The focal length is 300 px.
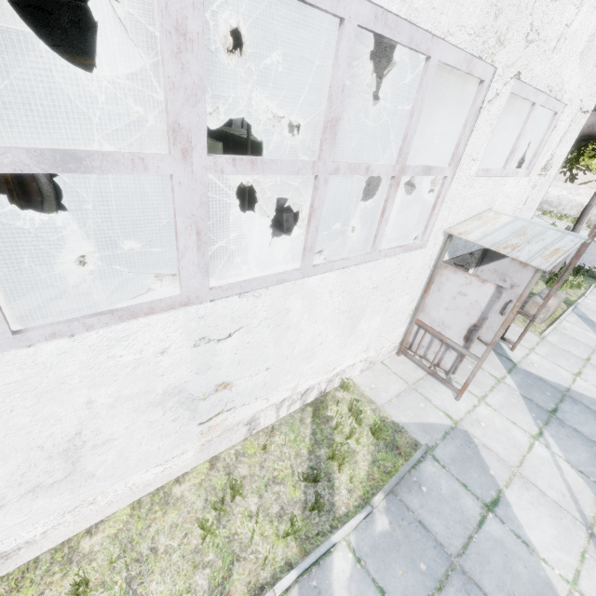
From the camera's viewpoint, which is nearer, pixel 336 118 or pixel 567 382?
pixel 336 118

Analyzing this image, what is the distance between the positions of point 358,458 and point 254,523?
184 centimetres

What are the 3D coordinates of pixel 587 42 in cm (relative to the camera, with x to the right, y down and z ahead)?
(481, -426, 496)

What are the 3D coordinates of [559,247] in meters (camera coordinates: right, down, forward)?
(4.12, -0.80, 4.70)

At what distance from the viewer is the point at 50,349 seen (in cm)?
222

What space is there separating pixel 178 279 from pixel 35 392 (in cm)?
136

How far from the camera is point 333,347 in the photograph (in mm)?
4918

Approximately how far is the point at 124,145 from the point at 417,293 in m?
13.4

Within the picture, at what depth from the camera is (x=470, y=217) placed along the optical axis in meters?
5.64

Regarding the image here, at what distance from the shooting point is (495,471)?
476cm

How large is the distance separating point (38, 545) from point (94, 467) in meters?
1.07

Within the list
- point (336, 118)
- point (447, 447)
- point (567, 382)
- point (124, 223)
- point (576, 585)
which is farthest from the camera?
point (124, 223)

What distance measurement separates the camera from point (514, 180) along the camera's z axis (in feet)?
19.8

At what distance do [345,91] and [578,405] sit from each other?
12168 millimetres

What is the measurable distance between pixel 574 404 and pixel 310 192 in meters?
7.33

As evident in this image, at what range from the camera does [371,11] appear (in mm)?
2459

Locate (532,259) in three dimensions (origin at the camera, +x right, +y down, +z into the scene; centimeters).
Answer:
(347, -57, 441)

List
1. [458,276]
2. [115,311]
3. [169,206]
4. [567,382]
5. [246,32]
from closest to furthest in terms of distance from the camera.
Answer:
[115,311] → [458,276] → [567,382] → [169,206] → [246,32]

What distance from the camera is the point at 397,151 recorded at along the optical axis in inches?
143

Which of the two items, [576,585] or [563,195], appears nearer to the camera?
[576,585]

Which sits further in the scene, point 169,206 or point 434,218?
point 169,206

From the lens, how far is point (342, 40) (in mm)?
2434

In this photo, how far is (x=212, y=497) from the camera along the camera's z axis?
3.89m
